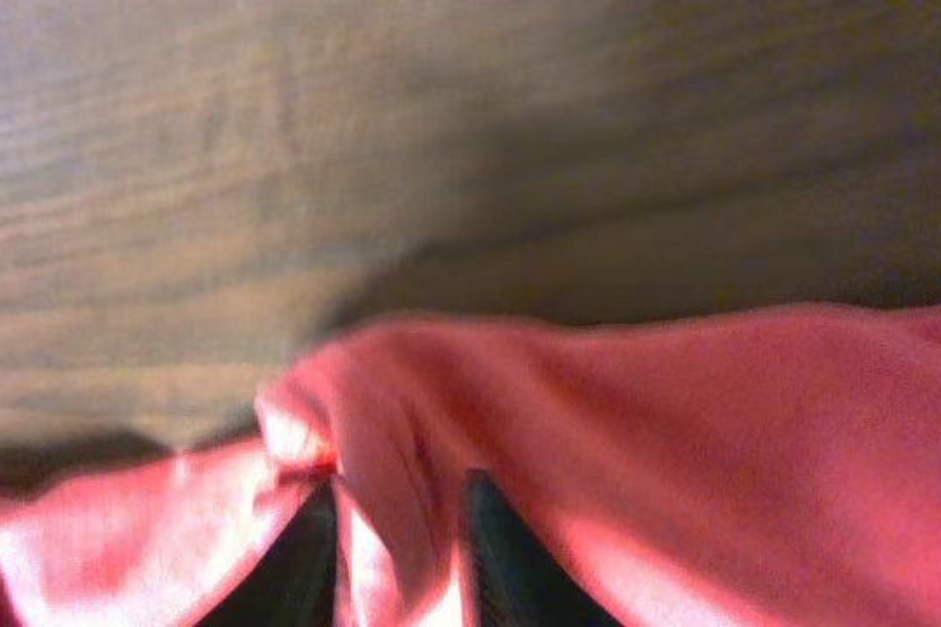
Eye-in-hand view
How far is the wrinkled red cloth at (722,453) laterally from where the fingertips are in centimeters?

right: 6.9 cm

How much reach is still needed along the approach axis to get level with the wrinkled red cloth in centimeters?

2.6 cm

